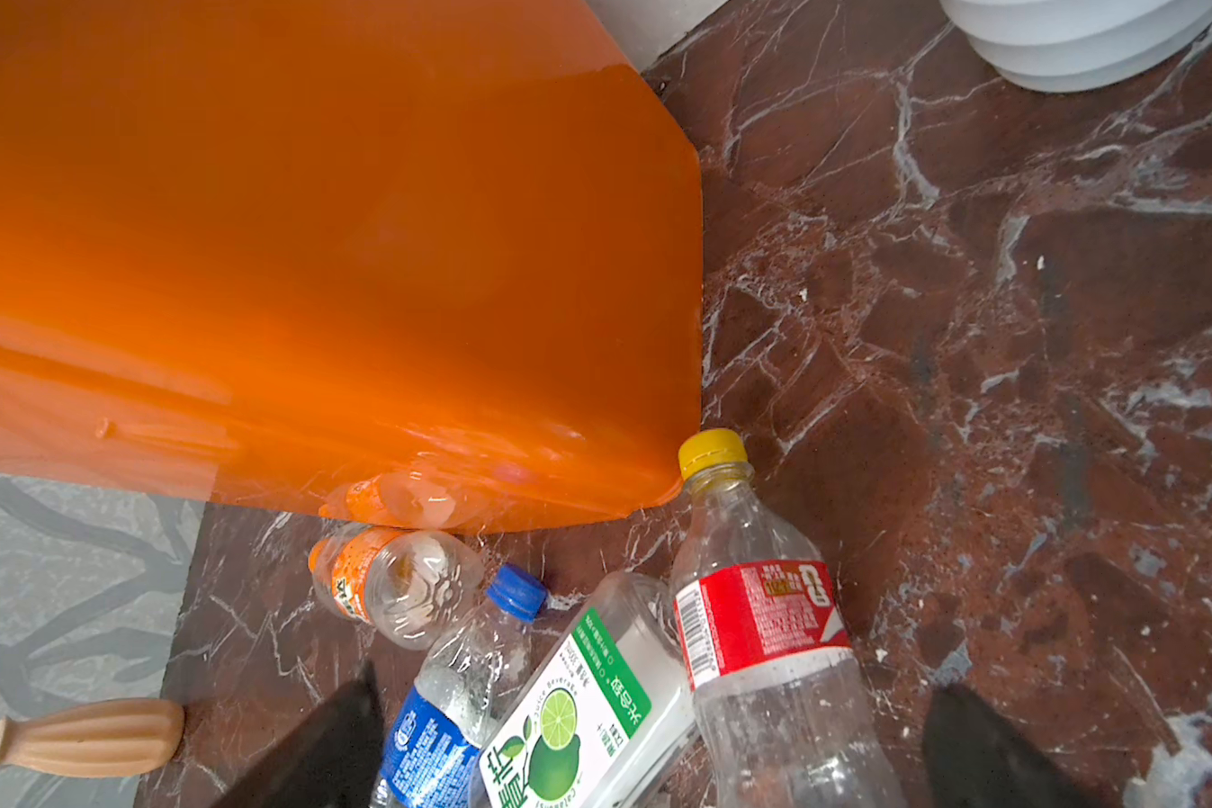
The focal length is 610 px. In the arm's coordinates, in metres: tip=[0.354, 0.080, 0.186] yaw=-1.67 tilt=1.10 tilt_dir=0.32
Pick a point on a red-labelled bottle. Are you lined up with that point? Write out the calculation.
Red-labelled bottle: at (767, 641)
Where the gripper would land if lowered vertically: (944, 707)
Gap right in the image: about -0.038 m
Gap up in the image: about 0.019 m
Image right, in the arm's axes = (cos(yaw), sin(yaw)) = (cos(-1.67), sin(-1.67)) = (-0.099, -0.995)
Image up, in the arm's axes = (-sin(yaw), cos(yaw)) = (0.995, -0.099)
Move = gap right * image right + gap up * image up = -0.038 * (-0.099, -0.995) + 0.019 * (0.995, -0.099) = (0.023, 0.036) m
Goal = tip + move = (0.354, 0.080) + (0.023, 0.036) = (0.377, 0.116) m
Distance to move = sqrt(0.023^2 + 0.036^2) = 0.043 m
Lined up (within 0.02 m)? 0.043 >= 0.02, so no
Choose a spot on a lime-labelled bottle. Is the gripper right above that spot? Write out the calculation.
Lime-labelled bottle: at (569, 744)
Where the gripper would land if lowered vertically: (944, 707)
Gap right in the image: about -0.146 m
Gap up in the image: about -0.011 m
Image right, in the arm's axes = (cos(yaw), sin(yaw)) = (cos(-1.67), sin(-1.67)) = (-0.099, -0.995)
Image up, in the arm's axes = (-sin(yaw), cos(yaw)) = (0.995, -0.099)
Move = gap right * image right + gap up * image up = -0.146 * (-0.099, -0.995) + (-0.011) * (0.995, -0.099) = (0.004, 0.146) m
Goal = tip + move = (0.354, 0.080) + (0.004, 0.146) = (0.358, 0.226) m
Distance to move = sqrt(0.004^2 + 0.146^2) = 0.146 m
Lined up (within 0.02 m)? 0.146 >= 0.02, so no
